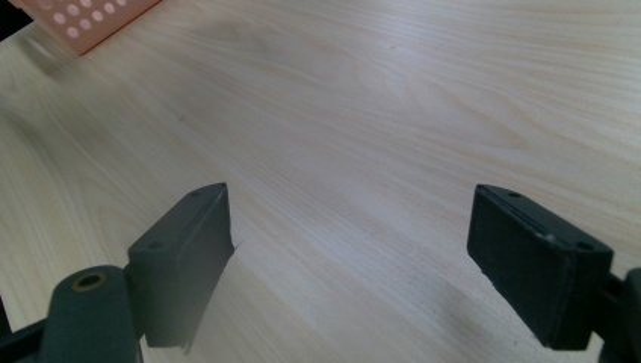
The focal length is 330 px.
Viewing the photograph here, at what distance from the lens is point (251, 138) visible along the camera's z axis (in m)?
0.21

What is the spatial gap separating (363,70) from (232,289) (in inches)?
6.35

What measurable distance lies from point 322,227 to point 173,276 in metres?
0.11

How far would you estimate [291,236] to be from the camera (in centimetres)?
16.8

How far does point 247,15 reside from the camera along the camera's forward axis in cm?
30.8

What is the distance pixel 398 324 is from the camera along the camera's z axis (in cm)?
13.3

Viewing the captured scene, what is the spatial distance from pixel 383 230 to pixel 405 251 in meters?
0.01

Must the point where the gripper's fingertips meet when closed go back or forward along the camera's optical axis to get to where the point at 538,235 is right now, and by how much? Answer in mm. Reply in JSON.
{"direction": "back", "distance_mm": 42}

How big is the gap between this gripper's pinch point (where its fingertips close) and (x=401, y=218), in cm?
5.7

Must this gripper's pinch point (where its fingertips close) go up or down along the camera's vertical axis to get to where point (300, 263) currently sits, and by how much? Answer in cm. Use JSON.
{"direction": "down", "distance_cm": 3.3}

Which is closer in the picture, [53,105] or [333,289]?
[333,289]

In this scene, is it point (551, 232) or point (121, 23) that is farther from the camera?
point (121, 23)

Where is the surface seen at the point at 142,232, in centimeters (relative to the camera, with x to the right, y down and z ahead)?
(-10.5, 3.0, 19.3)

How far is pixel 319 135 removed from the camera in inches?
7.93

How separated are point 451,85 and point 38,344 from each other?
0.21 meters

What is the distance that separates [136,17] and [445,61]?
34.7 cm

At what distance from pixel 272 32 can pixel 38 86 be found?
0.855 feet

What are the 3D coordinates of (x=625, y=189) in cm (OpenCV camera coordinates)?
(13.1, 0.4, 14.0)

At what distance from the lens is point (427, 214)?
0.514 ft

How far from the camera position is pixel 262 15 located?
0.30 metres

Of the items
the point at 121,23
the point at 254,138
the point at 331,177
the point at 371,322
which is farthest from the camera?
the point at 121,23

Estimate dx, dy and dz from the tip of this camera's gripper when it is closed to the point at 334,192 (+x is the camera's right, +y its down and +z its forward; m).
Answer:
(-0.001, 0.000, 0.064)

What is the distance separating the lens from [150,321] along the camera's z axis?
0.07 meters

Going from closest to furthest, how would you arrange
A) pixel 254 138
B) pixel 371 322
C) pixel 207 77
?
pixel 371 322 < pixel 254 138 < pixel 207 77

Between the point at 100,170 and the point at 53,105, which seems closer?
the point at 100,170

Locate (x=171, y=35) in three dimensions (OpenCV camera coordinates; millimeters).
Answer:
(-148, -145, 326)

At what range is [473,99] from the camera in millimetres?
187
